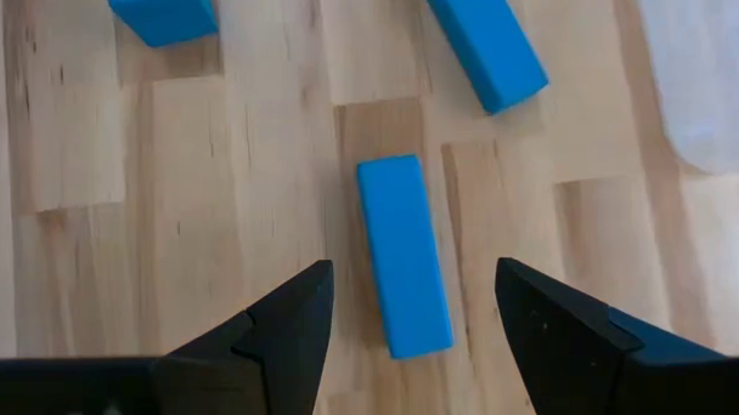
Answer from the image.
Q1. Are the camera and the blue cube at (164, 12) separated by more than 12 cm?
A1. Yes

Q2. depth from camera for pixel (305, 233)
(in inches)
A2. 7

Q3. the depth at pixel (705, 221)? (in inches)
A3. 7

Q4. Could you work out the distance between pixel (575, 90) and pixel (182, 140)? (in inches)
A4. 7

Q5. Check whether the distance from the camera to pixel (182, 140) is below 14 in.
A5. Yes

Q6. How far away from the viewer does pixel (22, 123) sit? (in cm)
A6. 17

